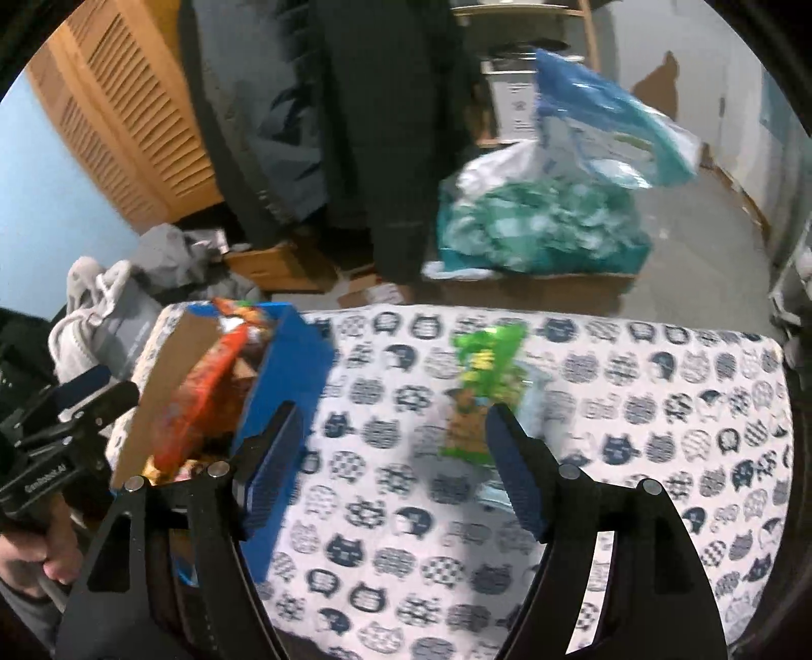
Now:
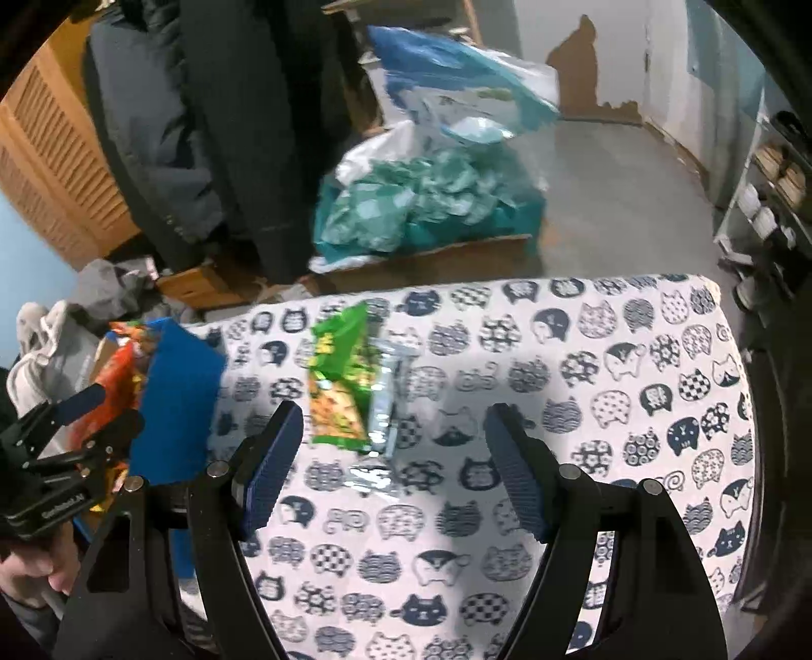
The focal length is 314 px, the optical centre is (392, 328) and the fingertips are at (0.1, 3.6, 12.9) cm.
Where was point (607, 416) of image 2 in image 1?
[692, 452]
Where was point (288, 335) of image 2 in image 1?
[417, 341]
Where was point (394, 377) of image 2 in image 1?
[531, 399]
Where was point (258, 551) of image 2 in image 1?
[359, 561]
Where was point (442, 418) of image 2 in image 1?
[568, 441]
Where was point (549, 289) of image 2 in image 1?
[663, 334]
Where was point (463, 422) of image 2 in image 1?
[585, 446]
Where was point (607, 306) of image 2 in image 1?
[704, 356]
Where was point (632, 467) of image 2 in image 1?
[704, 497]
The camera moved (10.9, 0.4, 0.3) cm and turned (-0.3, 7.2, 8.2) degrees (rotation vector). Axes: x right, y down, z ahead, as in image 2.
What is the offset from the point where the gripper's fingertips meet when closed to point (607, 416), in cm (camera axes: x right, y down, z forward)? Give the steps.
Same point in image 1: (692, 452)
Lens distortion: too large to triangulate
Depth ≈ 23.3 cm
Right of the camera ≈ 19.9 cm
Down from the camera ≈ 8.1 cm
Offset = (right, down, depth) - fingertips = (19.9, 8.1, 23.3) - (0.1, 3.6, 12.9) = (19.8, 4.5, 10.4) cm
Is that point where the fingertips would close? no
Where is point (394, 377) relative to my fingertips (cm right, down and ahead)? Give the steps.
Same point in image 1: (531, 399)
Lens distortion: too large to triangulate
Depth ≈ 29.0 cm
Right of the camera = (x - centre x) * depth / focal length = (394 - 392) * 29.0 / 314 = 0.2 cm
Down from the camera = (y - centre y) * depth / focal length = (377 - 328) * 29.0 / 314 = 4.5 cm
Offset = (right, down, depth) - fingertips = (0.2, 4.5, 29.0) - (0.1, 3.6, 12.9) = (0.1, 0.9, 16.1) cm
Is that point where the fingertips would close? no
